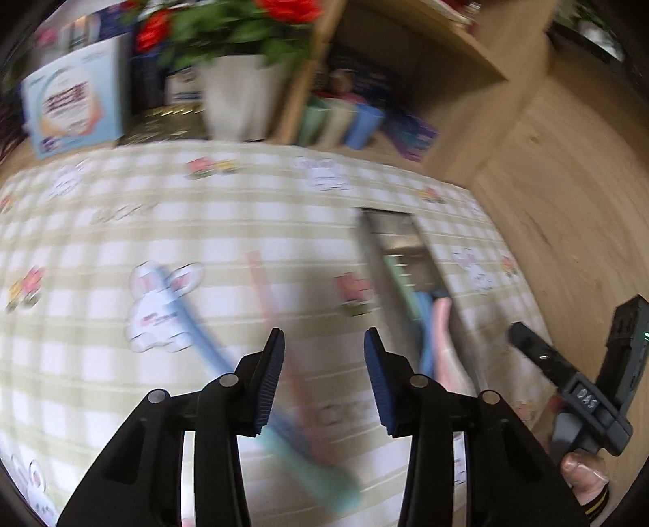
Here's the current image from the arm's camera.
Input: Which of the surface at (215, 213) or the surface at (200, 363) is the shorter distance from the camera? Answer in JSON.
Output: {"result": "surface at (200, 363)"}
Input: What distance separates the surface at (119, 328) from the camera, in centimeters? Answer in JSON.
Output: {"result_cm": 17.2}
Input: How far off is the surface at (219, 317) from the surface at (200, 363), in centimeters? Answer in JSON.
Output: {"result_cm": 4.7}
Input: For this image, determine the depth of the surface at (153, 328). Answer in centimeters. Answer in JSON.
Output: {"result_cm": 18.6}
Input: Say how far the surface at (358, 478) is from the surface at (215, 213). Answer in centimeters. Answer in JSON.
Output: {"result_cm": 32.7}
Input: If you measured straight from the surface at (153, 328) to the surface at (119, 328) with a ruler, what would you get, in centimeters? Answer in JSON.
Output: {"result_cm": 3.8}
Input: Let me know the depth of the surface at (358, 478). Answer in centimeters. Answer in JSON.
Output: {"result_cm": 16.7}
